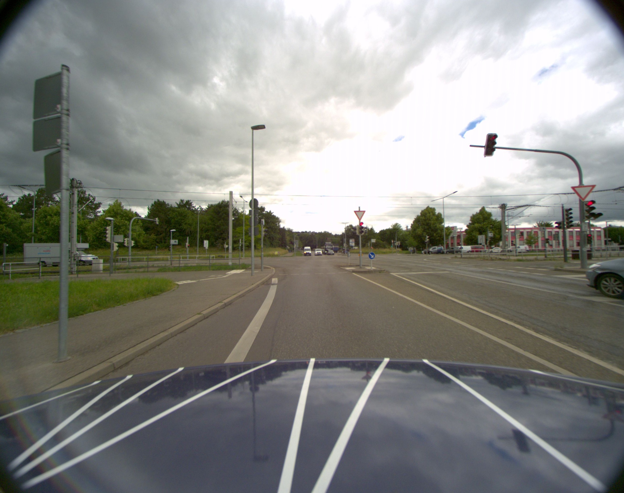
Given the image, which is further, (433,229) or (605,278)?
(433,229)

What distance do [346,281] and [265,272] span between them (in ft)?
21.9

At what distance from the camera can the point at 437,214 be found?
194 ft

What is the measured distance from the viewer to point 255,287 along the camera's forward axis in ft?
29.1

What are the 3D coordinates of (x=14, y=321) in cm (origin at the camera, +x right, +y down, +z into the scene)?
(-637, 155, 467)

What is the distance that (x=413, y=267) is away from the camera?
15.9 metres

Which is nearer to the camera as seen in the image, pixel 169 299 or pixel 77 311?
pixel 77 311

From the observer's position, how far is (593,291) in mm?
5888

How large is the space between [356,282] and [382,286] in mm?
1555

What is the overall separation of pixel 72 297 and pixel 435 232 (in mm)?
64254

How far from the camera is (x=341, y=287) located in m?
8.88

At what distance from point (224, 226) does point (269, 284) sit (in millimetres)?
59580

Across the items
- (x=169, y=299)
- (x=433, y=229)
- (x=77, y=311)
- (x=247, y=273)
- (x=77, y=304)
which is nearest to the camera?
(x=77, y=311)

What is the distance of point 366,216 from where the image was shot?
15.2 metres

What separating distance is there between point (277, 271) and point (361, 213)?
723cm

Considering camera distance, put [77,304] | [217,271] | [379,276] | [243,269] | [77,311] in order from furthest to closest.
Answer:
[243,269] > [217,271] > [379,276] > [77,304] > [77,311]

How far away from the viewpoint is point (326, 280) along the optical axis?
10.8m

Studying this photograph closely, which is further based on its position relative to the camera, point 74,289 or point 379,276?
point 379,276

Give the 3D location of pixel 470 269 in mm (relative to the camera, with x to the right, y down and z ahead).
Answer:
(9495, 1256, 13237)

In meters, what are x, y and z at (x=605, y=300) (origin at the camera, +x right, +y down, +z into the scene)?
(7.49, 1.30, 5.61)

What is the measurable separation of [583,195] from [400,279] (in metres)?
9.25

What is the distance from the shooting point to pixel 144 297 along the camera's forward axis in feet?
23.4

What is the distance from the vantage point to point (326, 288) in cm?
872
